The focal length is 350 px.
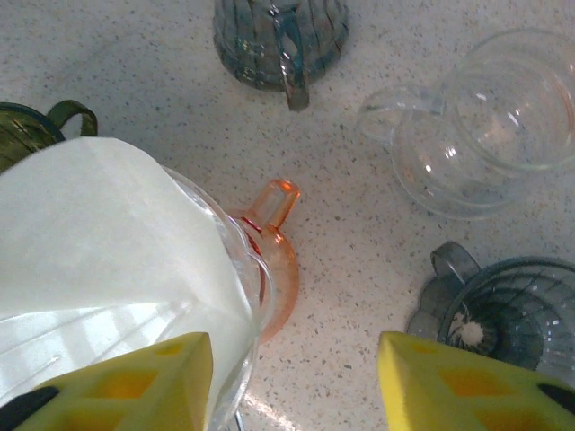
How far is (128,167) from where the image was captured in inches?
4.38

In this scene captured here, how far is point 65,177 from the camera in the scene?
0.366 feet

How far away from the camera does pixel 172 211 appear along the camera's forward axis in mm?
114

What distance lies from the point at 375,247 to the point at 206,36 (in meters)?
0.23

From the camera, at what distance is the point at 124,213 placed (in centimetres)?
11.6

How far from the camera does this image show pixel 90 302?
0.13 m

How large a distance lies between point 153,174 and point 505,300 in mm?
219

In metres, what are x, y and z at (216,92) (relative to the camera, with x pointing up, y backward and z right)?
(0.106, -0.296, -0.061)

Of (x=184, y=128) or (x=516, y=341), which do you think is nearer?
(x=516, y=341)

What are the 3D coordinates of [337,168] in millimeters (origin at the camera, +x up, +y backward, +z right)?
(40, -280, 38)

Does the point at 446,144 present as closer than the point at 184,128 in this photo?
Yes

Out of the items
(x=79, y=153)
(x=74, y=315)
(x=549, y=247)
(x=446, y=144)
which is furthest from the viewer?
(x=549, y=247)

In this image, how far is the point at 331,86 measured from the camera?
290 mm

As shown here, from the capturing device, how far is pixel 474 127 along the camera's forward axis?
0.28 meters

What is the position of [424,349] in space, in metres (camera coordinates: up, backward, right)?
(-0.029, -0.077, 0.030)

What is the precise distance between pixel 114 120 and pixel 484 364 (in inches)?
12.48

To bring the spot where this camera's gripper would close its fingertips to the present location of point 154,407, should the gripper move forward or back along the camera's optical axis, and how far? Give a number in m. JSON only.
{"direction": "back", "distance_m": 0.035}

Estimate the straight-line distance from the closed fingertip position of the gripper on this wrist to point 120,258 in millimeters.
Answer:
71

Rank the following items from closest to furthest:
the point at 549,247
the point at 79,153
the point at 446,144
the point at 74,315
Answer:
the point at 79,153
the point at 74,315
the point at 446,144
the point at 549,247

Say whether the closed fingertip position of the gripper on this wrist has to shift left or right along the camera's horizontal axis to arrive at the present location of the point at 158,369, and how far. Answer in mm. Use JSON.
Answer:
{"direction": "left", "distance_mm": 28}

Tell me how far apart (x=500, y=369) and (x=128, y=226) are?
0.11 meters

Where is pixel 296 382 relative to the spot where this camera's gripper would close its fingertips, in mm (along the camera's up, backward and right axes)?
(-86, -166, 5)

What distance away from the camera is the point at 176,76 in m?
0.30

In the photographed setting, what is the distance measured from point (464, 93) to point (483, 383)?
27.1cm

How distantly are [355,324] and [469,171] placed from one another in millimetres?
144

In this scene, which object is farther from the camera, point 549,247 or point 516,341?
point 549,247

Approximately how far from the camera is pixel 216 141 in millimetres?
290
